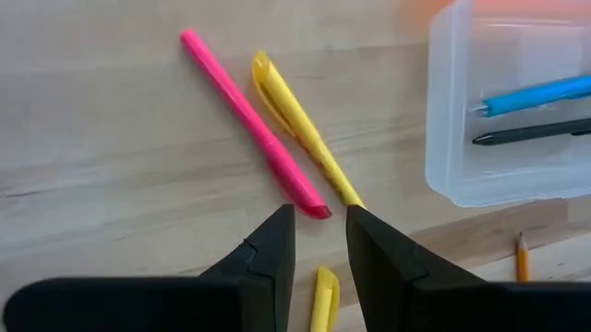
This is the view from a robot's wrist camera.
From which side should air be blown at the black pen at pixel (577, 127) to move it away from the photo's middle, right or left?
left
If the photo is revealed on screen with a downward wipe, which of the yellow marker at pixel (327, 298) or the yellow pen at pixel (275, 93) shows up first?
the yellow pen
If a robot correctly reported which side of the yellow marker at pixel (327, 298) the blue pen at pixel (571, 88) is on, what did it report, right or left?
right
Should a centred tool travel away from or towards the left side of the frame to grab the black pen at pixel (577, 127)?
away from
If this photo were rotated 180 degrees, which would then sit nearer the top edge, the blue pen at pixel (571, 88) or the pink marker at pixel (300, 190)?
the pink marker
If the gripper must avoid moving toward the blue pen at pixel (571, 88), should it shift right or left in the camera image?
left
